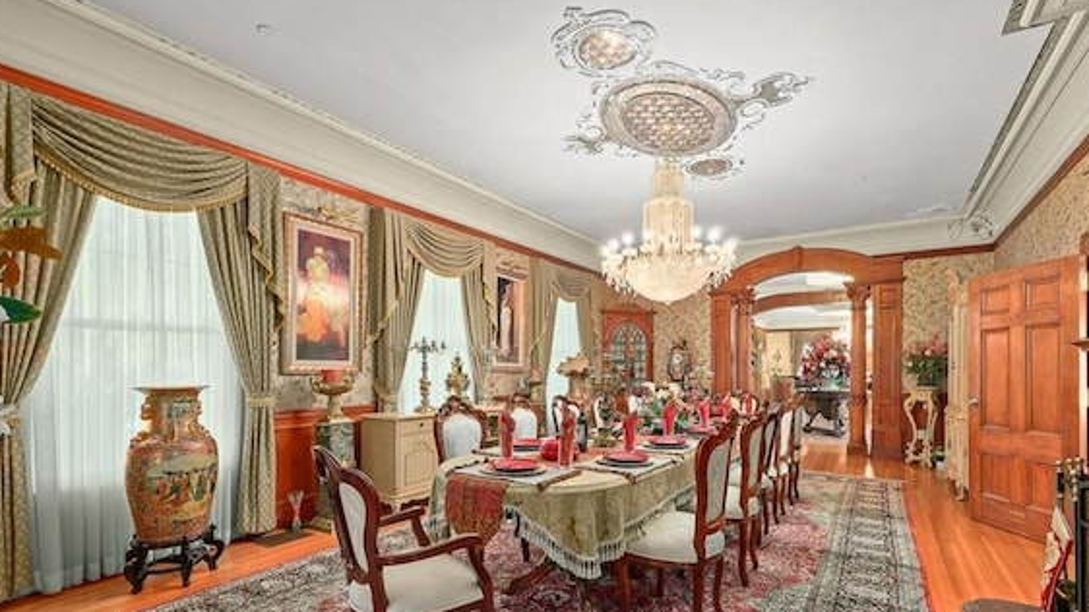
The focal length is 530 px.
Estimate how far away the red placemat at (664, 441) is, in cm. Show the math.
Edges: (647, 441), (686, 441)
Actual size ≈ 26.3 cm
Size in the image = 686 − 647 = 39 px
Distance from the camera = focal length × actual size ÷ size in the image = 530 × 26.3 ÷ 39 = 357.4 cm
